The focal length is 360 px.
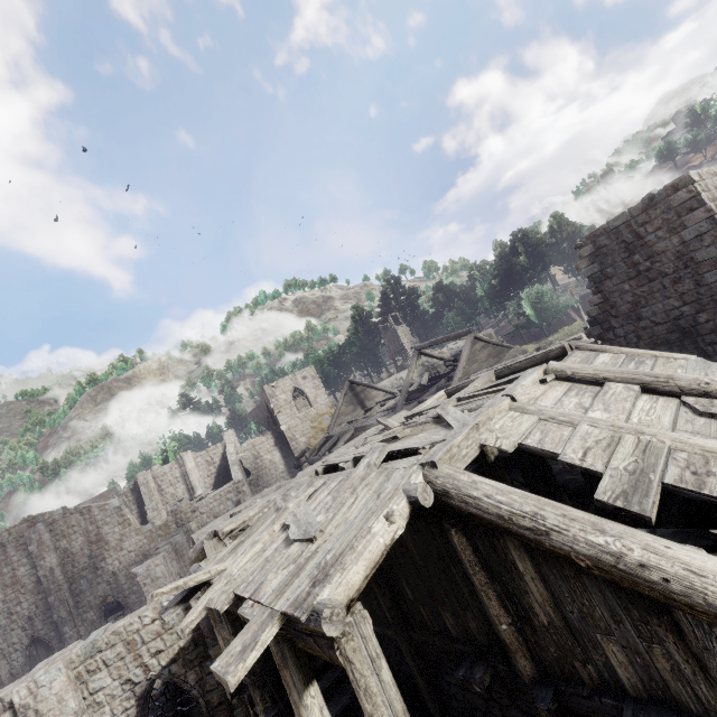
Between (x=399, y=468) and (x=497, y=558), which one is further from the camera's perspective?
(x=399, y=468)

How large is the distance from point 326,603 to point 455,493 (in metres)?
2.15

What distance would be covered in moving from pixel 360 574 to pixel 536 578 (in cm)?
225

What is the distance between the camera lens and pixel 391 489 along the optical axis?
518cm

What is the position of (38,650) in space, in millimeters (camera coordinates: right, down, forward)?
(-23336, 21293, 26156)

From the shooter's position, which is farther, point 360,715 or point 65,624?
point 65,624

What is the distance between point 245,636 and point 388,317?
55.3m

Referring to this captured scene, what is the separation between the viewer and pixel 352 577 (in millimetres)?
4059

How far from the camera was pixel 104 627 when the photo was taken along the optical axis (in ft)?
38.6

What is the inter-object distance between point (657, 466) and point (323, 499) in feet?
16.6

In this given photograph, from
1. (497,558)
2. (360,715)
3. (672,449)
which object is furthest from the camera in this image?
(360,715)

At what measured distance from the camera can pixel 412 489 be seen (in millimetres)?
4902

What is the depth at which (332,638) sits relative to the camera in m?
3.91

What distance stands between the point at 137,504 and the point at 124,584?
10.7m

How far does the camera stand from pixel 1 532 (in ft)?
87.9

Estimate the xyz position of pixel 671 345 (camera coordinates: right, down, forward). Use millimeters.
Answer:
(12242, -504, 14016)

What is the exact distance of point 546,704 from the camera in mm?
4441

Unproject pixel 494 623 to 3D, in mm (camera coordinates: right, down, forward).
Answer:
(1909, 3716, 5027)

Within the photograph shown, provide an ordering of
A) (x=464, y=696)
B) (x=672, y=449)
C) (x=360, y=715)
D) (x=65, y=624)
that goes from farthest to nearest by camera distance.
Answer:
1. (x=65, y=624)
2. (x=360, y=715)
3. (x=464, y=696)
4. (x=672, y=449)

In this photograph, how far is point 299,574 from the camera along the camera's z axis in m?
4.52

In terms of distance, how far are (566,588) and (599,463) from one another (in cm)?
174

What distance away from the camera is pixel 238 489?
31.2 meters

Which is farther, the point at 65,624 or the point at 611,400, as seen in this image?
the point at 65,624
